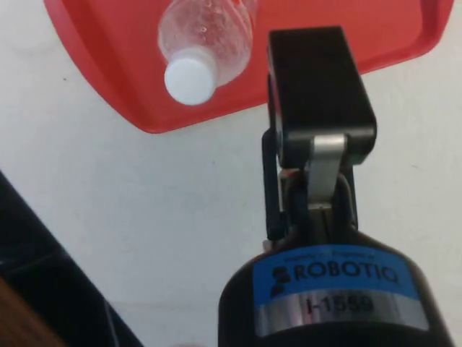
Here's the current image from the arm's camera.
The camera depth at the cap at [189, 80] is twenty-six centimetres.
The cap at [189, 80] is roughly three centimetres across.
